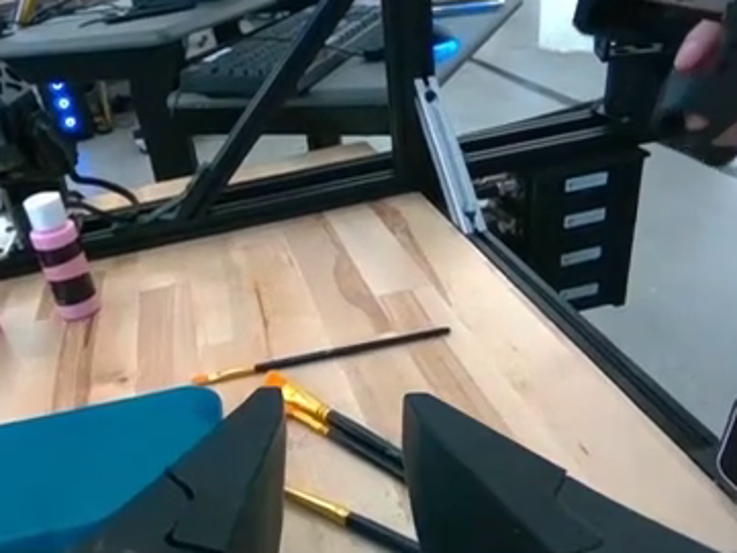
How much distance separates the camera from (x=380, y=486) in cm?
33.4

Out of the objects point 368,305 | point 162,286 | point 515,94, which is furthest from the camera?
point 515,94

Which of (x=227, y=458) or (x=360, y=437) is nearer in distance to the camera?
(x=227, y=458)

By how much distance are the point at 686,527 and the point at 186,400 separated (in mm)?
229

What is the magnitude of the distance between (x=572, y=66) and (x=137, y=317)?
3.752 m

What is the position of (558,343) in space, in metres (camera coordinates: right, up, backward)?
(0.116, -0.042, -0.426)

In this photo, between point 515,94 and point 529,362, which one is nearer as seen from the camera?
point 529,362

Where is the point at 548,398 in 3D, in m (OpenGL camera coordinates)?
(0.099, -0.069, -0.383)

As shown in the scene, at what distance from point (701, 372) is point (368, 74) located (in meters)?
1.236

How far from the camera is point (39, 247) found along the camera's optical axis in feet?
1.557

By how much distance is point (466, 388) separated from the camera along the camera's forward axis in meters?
0.397

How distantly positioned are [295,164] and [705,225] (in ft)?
6.389

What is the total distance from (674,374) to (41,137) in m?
1.537

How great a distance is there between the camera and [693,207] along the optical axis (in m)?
2.404

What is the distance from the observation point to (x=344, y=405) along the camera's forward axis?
0.392m

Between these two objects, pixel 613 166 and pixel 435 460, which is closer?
pixel 435 460

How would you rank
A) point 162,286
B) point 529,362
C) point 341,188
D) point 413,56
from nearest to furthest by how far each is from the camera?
point 529,362 < point 162,286 < point 413,56 < point 341,188

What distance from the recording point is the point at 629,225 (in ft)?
2.406

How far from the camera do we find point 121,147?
3232mm

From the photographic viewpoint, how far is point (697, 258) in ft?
6.957

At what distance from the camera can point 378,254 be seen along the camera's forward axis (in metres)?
0.555

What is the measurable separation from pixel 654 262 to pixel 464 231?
1723 mm

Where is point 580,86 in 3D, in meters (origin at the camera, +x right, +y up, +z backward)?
(1.037, 0.940, -3.471)
